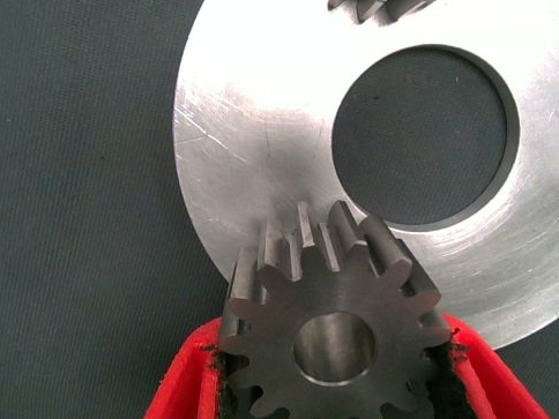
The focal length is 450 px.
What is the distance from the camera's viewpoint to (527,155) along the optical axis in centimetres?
10.9

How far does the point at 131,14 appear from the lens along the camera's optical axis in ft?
0.35

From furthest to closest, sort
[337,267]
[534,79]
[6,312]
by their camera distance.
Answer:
[6,312], [534,79], [337,267]

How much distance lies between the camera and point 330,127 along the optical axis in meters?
0.11

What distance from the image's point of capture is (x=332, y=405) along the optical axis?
0.08 metres

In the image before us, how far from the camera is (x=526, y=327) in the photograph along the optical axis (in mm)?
119

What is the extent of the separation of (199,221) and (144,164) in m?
0.02

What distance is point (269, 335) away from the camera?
3.08 inches

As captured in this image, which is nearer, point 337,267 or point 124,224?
point 337,267

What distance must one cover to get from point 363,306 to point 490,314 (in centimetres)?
6.2

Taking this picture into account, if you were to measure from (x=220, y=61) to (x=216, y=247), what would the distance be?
4.5 centimetres

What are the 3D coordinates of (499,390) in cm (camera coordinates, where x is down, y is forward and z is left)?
(3.0, 7.1, -3.6)

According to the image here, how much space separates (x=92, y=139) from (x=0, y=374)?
3.03 inches

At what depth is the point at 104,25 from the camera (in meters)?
0.11

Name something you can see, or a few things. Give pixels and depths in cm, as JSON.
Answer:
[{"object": "shiny round disc", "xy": [262, 132], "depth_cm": 10.8}, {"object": "planetary gear", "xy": [308, 398], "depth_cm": 8.2}]

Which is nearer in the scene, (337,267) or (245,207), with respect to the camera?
(337,267)

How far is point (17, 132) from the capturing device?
0.370 feet

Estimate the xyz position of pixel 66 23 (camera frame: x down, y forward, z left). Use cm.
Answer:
(-4.4, 10.7, 5.0)
